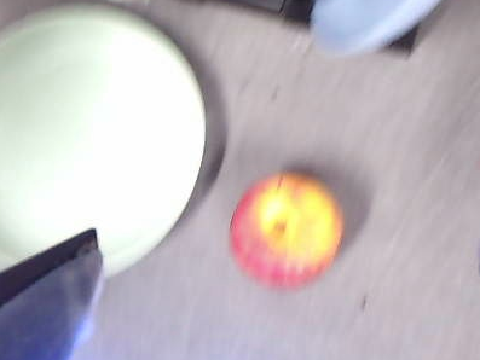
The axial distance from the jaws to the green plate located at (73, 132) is 27.7 cm.
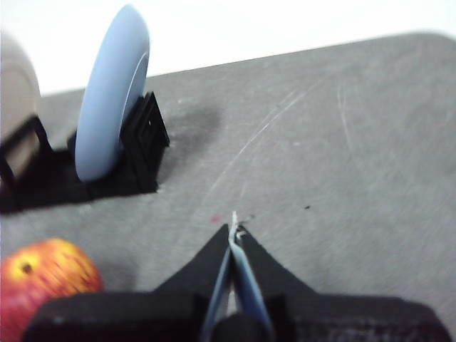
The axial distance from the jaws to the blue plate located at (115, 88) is 17.8 cm.
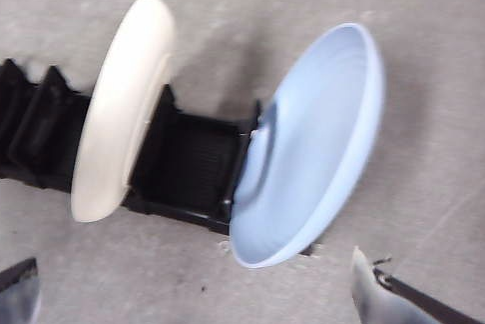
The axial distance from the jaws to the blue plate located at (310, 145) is 23.8 cm.
